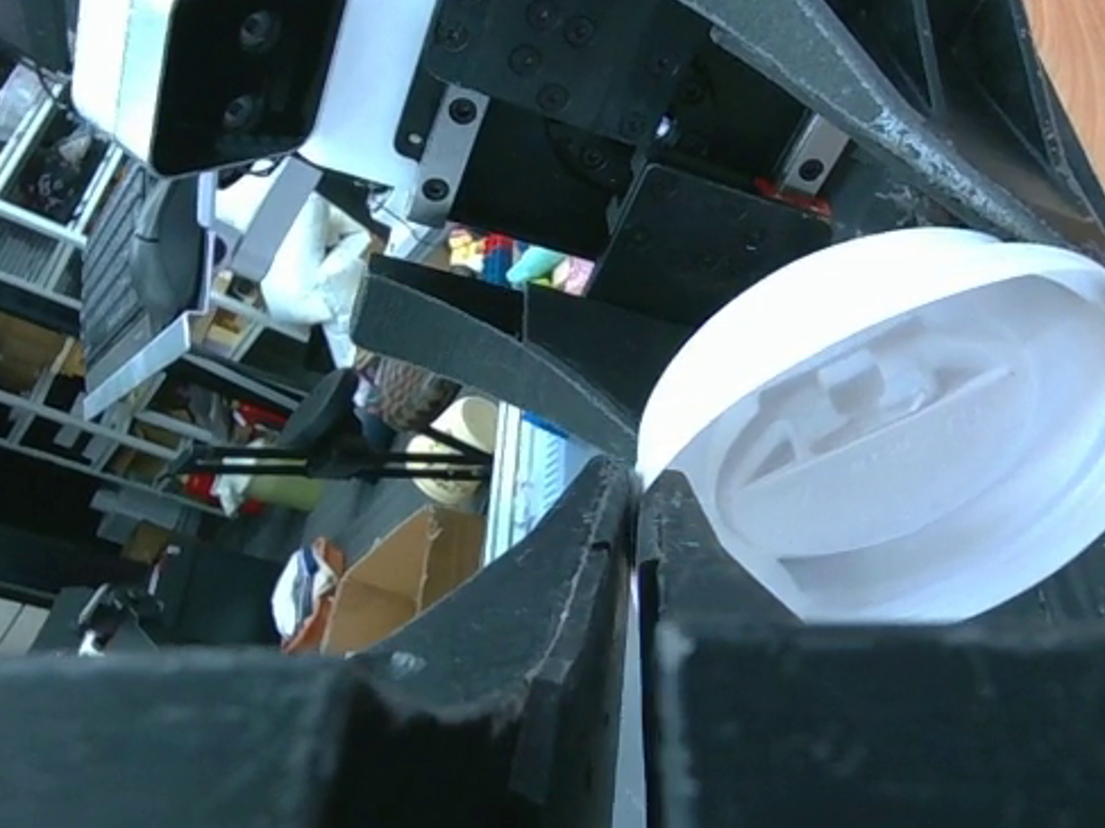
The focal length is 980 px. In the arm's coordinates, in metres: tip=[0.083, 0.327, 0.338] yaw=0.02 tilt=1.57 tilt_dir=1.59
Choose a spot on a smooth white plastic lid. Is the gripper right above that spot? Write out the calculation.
Smooth white plastic lid: pixel (915, 407)
Going straight down, the gripper lands at: (810, 560)
Offset right in the image ≈ 0.032 m
Offset up in the image ≈ 0.010 m
Image right, in the arm's axes = (cos(yaw), sin(yaw)) = (cos(0.02), sin(0.02)) = (1.000, 0.020)
Image up, in the arm's axes = (-sin(yaw), cos(yaw)) = (-0.020, 1.000)
Move = offset right · image right + offset up · image up = 0.032 · (1.000, 0.020) + 0.010 · (-0.020, 1.000) = (0.032, 0.011) m
New position = tip + move = (0.083, 0.327) + (0.032, 0.011) = (0.115, 0.338) m
Length of the move = √(0.032² + 0.011²) = 0.034 m
Lined up (within 0.02 m)? 0.034 ≥ 0.02, so no
